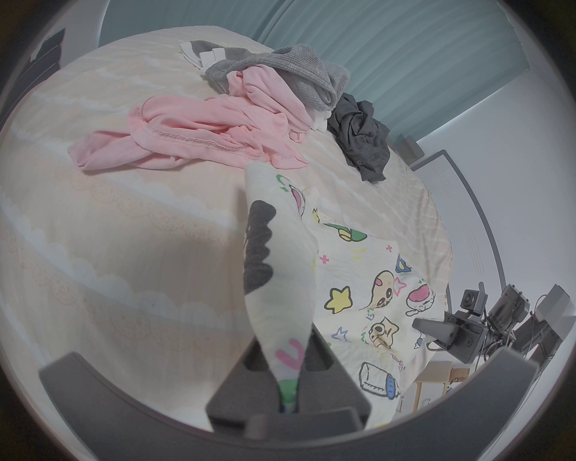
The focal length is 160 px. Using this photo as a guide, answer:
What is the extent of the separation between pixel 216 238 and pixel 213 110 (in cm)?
12.2

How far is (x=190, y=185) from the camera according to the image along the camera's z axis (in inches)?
4.63

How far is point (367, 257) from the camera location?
0.128 metres

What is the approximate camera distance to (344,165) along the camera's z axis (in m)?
0.319

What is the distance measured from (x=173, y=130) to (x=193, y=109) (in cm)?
2.9

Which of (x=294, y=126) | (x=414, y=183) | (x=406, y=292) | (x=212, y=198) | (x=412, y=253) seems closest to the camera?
(x=212, y=198)

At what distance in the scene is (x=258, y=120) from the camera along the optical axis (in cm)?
15.7

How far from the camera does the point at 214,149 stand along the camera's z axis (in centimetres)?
12.9

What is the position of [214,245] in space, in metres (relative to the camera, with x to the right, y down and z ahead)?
(-0.057, 0.012, 0.114)

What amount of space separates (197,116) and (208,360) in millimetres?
194

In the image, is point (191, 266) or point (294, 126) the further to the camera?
point (294, 126)

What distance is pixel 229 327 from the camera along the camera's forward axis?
0.097 m

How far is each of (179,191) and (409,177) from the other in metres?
1.219

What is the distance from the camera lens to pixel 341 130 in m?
0.336

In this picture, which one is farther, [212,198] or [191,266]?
[212,198]

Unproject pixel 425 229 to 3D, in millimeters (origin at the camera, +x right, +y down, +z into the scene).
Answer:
(739, -5, 665)

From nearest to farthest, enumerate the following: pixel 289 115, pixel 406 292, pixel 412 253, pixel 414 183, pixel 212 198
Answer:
pixel 212 198
pixel 406 292
pixel 289 115
pixel 412 253
pixel 414 183

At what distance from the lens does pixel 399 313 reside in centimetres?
14.3

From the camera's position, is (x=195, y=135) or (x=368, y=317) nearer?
(x=195, y=135)

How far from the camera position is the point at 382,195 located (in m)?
0.398

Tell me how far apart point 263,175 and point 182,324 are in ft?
0.359

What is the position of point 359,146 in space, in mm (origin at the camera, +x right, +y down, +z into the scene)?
(172, -200, 322)

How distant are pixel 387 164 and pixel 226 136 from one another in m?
0.839
